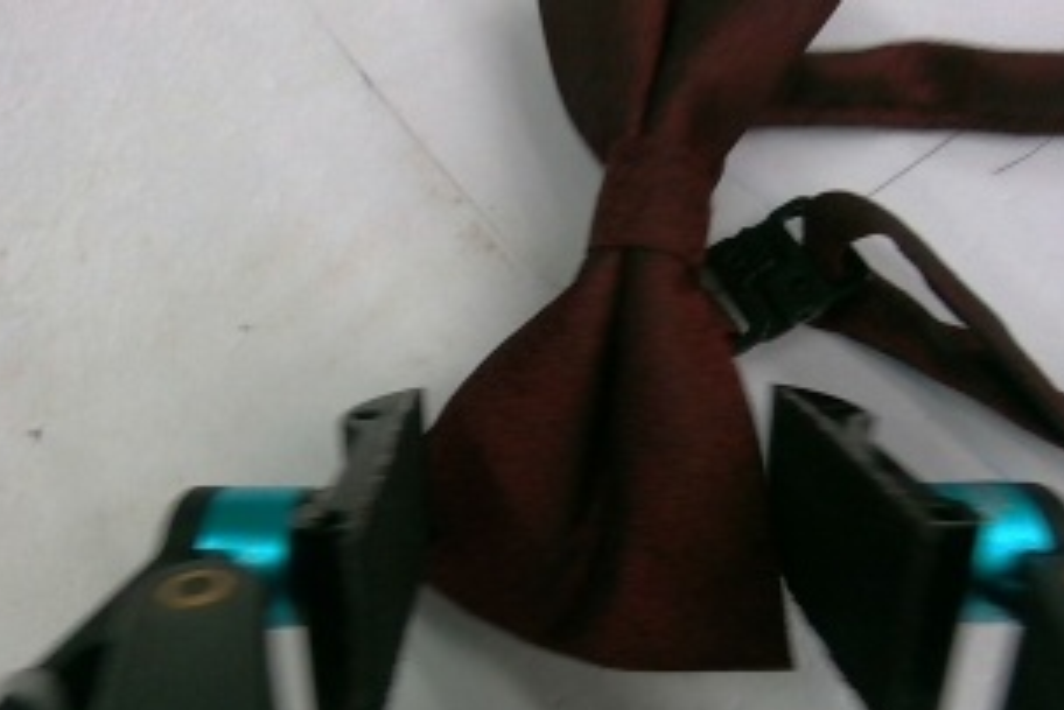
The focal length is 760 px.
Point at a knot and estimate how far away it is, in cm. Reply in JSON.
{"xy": [659, 176], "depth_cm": 9.0}
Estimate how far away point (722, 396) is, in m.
0.082
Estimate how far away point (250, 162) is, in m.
0.134
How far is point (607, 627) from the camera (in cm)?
8.1
